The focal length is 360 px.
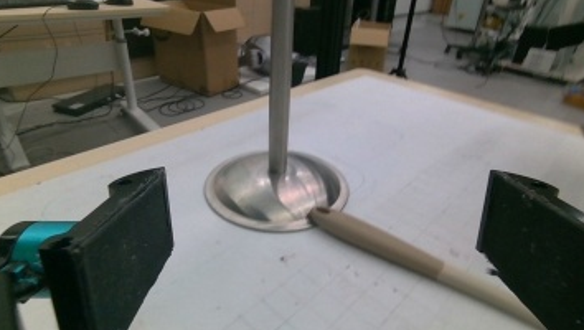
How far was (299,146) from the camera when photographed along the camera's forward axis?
0.457 meters

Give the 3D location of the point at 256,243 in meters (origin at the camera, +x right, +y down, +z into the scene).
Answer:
(-0.030, 0.067, 0.304)

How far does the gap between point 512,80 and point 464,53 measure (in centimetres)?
69.5

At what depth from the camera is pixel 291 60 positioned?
0.315m

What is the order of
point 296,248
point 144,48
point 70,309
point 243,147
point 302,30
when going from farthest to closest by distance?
1. point 302,30
2. point 144,48
3. point 243,147
4. point 296,248
5. point 70,309

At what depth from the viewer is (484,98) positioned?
2.589 metres

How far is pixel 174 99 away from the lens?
2220mm

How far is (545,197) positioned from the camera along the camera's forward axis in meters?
0.080

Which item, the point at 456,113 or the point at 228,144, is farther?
the point at 456,113

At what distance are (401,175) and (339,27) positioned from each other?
1.271 metres

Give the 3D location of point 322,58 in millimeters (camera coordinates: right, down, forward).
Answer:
(133, -468, 1582)

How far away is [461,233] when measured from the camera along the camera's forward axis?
32.6 centimetres

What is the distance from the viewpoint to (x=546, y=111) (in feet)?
7.929

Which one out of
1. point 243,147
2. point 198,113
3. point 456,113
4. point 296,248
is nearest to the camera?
point 296,248

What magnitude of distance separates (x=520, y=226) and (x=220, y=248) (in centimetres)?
24.7

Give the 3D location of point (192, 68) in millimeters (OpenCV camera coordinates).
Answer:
(-641, -618, 2292)

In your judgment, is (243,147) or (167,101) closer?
(243,147)

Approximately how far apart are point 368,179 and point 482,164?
0.156 m

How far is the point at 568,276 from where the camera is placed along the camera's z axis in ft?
0.230

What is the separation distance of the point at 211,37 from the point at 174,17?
237 millimetres

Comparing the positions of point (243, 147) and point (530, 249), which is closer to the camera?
point (530, 249)

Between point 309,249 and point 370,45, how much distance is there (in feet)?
8.680

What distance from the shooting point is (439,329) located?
0.241 metres
